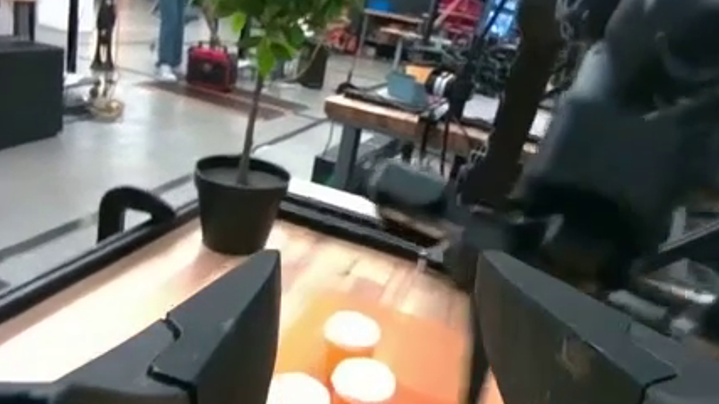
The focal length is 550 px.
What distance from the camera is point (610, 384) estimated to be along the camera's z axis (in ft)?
0.214

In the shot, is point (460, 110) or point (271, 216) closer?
point (271, 216)

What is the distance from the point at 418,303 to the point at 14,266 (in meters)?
2.033

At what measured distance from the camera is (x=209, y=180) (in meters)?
0.648

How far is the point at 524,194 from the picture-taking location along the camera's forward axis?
252mm

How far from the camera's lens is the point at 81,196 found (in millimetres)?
2820

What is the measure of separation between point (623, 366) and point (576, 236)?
0.185m

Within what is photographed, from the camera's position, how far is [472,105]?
6.633 feet

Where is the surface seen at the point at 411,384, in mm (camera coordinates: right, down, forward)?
(48, 169, 513)

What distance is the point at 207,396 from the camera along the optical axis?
0.205 ft

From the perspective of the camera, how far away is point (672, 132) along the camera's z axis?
227 millimetres

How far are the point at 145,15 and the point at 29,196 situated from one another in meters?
3.809

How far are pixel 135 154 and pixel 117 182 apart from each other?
20.73 inches

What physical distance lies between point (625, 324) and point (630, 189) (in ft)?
0.568

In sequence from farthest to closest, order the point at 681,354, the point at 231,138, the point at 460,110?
the point at 231,138 → the point at 460,110 → the point at 681,354

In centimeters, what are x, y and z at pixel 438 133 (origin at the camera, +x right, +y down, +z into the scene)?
(26.1, -22.8, 181.9)

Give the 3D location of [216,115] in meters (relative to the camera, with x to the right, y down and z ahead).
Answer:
(-1.298, -0.787, 4.871)

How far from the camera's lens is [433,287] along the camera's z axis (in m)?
0.717

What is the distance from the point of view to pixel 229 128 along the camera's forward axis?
4533 millimetres

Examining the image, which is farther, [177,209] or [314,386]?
[177,209]

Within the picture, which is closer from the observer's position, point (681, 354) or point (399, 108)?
point (681, 354)

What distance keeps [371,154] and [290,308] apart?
5.434 feet

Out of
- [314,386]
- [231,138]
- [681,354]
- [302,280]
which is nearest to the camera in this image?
[681,354]
